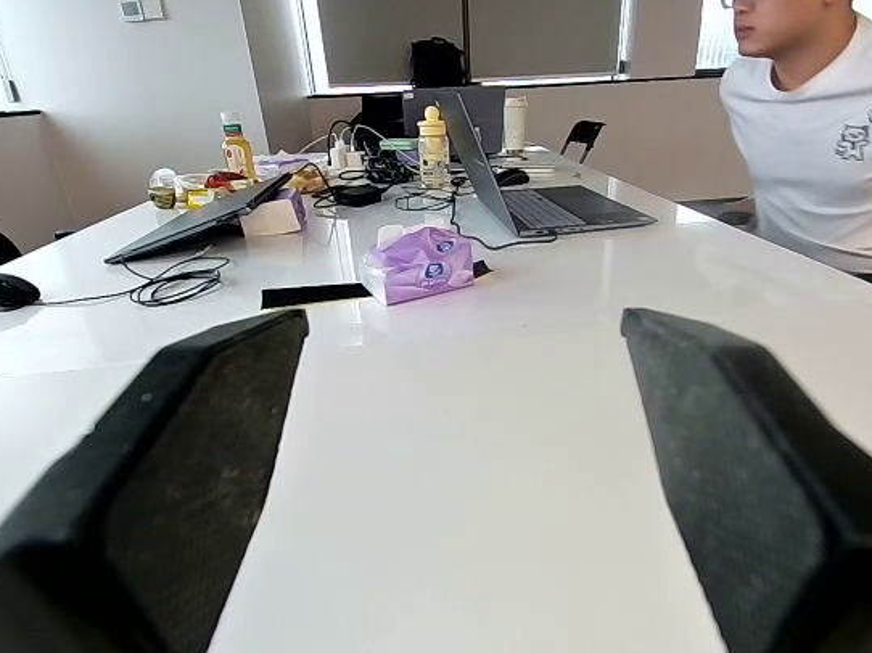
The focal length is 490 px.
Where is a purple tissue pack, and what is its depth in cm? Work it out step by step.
Location: (428, 262)
Opposite edges: (363, 277), (471, 250)
Apparent size = √((471 - 363)² + (277 - 250)²) = 111 px
True size ≈ 13.5 cm
Depth = focal length × true size / apparent size = 490 × 13.5 / 111 = 59.6 cm
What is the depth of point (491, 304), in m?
0.56
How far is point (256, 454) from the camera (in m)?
0.08
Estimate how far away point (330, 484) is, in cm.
31.2
